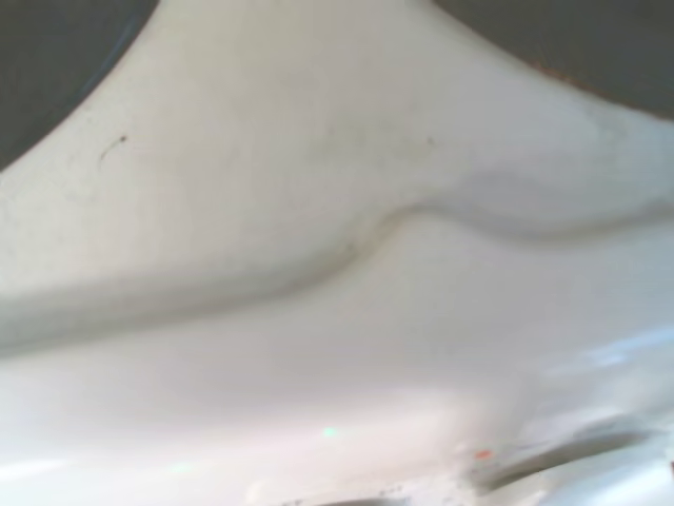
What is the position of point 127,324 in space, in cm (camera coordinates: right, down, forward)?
(-3.7, 1.1, 10.7)

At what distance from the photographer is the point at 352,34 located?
12.3cm

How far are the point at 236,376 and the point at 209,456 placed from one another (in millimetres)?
14

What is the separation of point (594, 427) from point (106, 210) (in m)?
0.11

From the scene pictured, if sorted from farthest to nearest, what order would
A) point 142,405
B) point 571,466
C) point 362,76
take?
point 571,466 > point 362,76 > point 142,405

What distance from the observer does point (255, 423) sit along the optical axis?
10.3cm

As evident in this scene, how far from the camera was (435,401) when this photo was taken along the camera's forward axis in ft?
0.36

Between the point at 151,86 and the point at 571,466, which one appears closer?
the point at 151,86

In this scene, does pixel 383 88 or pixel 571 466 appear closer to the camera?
pixel 383 88

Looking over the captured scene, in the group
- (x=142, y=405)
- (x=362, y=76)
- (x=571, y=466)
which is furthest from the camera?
(x=571, y=466)

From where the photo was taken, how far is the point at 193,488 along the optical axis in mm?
110

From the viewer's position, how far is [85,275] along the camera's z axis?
0.366 feet

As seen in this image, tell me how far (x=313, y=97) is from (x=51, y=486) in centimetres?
8.0

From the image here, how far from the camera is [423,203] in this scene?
4.65 inches

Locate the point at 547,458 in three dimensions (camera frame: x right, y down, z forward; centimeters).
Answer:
(4.6, 4.6, 14.7)

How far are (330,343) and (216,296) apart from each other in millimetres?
23

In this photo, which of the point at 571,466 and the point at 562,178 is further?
the point at 571,466

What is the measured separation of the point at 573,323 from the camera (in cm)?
10.9

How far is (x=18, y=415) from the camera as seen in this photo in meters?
0.10

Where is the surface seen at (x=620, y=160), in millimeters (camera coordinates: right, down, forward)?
(54, -19, 125)

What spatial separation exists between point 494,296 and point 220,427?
5.0cm

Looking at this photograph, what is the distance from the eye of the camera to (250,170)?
0.383 ft

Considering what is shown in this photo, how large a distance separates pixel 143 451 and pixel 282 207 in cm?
4.8
